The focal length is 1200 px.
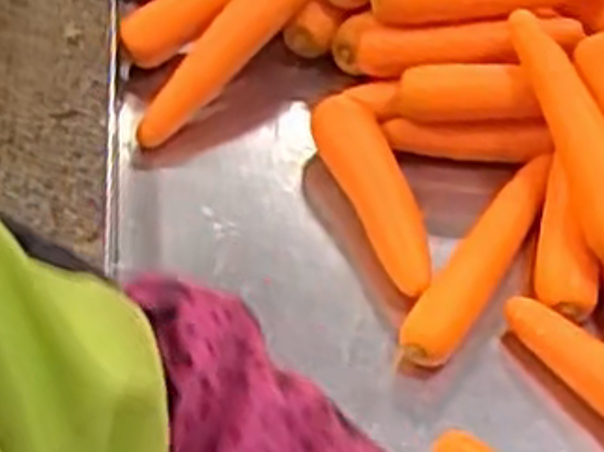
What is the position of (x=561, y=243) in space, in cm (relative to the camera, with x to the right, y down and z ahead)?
(16.9, 1.1, 77.8)

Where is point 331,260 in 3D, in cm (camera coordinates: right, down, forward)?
(2.0, 2.3, 80.1)

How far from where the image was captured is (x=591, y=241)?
2.493ft

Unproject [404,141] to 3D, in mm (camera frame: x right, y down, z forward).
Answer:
(74, -61, 853)

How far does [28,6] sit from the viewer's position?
7.206ft

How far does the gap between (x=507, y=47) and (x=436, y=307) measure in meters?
0.192

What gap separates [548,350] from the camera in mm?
737

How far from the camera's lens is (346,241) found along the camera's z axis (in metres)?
0.805

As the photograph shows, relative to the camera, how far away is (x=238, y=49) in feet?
2.986

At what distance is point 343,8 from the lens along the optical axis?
89.5cm

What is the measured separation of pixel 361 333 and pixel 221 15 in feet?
0.938

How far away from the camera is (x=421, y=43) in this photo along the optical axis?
0.847 metres

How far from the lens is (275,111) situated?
895mm

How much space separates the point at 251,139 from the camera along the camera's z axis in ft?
2.873

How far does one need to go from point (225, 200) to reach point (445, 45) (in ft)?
0.624

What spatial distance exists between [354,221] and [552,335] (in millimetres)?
155

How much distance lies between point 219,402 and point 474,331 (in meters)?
0.373
